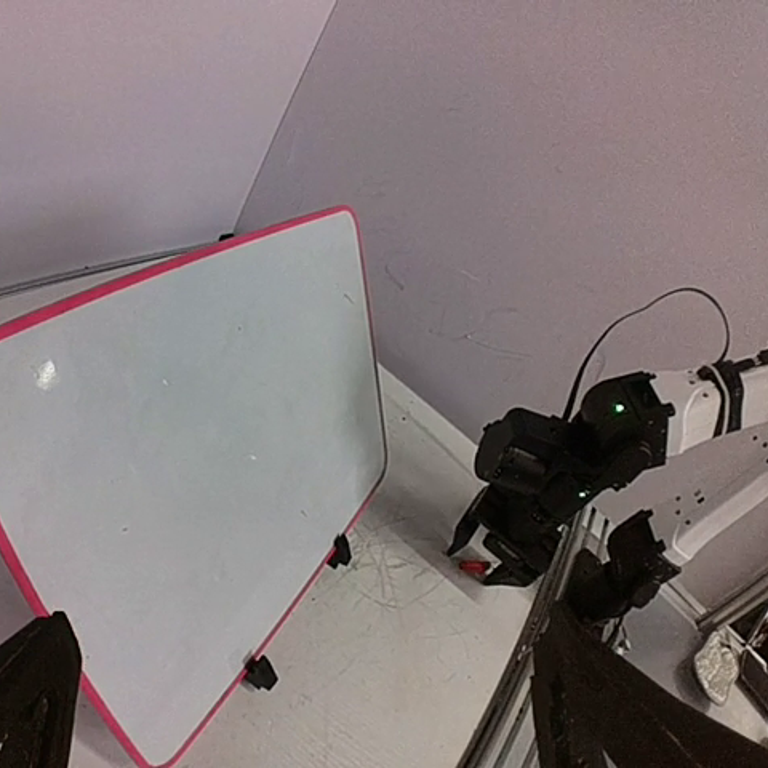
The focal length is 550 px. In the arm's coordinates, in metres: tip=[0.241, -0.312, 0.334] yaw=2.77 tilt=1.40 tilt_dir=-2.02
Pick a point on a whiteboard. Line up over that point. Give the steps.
Whiteboard: at (167, 439)
Going straight down, the gripper lands: below the picture
Gap right in the picture ≈ -0.029 m
Gap up in the picture ≈ 0.174 m
Picture right, in the arm's axes = (cos(yaw), sin(yaw)) = (cos(2.77), sin(2.77)) = (-0.932, 0.363)
Picture up, in the arm's axes = (-sin(yaw), cos(yaw)) = (-0.363, -0.932)
Move = gap right × picture right + gap up × picture up = -0.029 × (-0.932, 0.363) + 0.174 × (-0.363, -0.932) = (-0.036, -0.173) m
New position = tip + move = (0.241, -0.312) + (-0.036, -0.173) = (0.205, -0.485) m
Length of the move = √((-0.036)² + (-0.173)²) = 0.177 m
Lined up before moving (within 0.02 m)? 0.177 ≥ 0.02, so no
